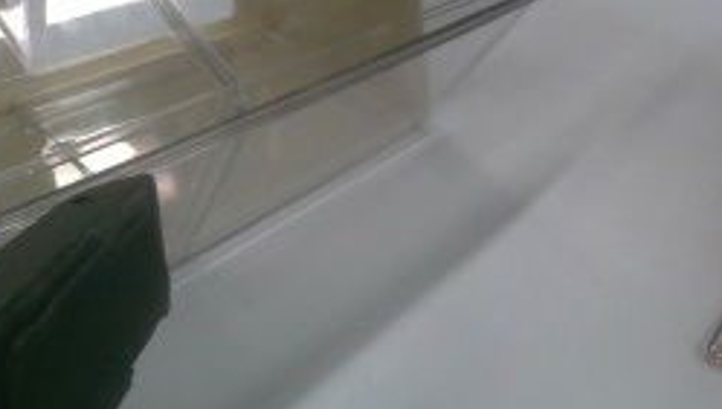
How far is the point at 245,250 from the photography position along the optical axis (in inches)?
8.56

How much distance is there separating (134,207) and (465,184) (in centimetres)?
18.7

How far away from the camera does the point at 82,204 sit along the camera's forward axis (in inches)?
3.13

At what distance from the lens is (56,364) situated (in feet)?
0.215

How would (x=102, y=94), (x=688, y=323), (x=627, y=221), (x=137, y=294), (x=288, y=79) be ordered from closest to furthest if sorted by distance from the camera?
(x=137, y=294) → (x=288, y=79) → (x=688, y=323) → (x=627, y=221) → (x=102, y=94)

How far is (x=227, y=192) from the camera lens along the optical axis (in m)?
0.196

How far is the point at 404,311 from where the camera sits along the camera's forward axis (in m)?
0.201

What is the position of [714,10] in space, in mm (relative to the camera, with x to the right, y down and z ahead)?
(249, -136, 421)

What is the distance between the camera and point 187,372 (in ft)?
0.591

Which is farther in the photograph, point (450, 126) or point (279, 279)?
point (450, 126)

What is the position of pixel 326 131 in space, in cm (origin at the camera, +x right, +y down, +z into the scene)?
(-1.1, -2.5, 21.2)

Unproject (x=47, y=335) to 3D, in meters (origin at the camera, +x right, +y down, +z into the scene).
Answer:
(-0.031, 0.013, 0.064)

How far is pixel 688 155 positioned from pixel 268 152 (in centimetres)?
19.8

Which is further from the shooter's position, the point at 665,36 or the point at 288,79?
the point at 665,36

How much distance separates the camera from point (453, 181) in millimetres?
254

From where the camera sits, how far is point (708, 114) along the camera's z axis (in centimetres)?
30.7

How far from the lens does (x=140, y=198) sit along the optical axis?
82 millimetres

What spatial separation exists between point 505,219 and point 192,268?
114 millimetres

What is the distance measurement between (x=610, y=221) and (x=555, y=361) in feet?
0.248

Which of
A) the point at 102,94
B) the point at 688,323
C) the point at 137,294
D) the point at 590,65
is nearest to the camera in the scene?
the point at 137,294

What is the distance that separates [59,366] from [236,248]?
0.153 m

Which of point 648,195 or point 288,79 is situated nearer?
point 288,79
